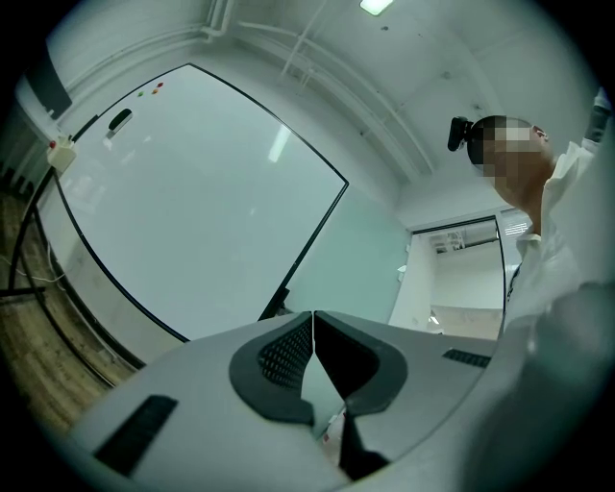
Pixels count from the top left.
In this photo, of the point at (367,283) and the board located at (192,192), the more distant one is the point at (367,283).
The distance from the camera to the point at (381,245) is 4.0 feet.
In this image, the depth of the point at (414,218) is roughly 4.7 feet.
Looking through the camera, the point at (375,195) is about 5.3 feet away.
